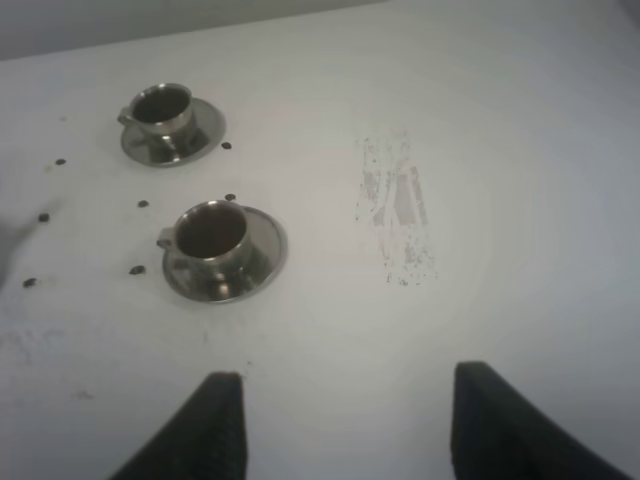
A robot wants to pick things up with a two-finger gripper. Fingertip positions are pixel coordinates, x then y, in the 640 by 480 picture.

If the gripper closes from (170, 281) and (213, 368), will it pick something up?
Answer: No

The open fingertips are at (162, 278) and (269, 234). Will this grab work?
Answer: Yes

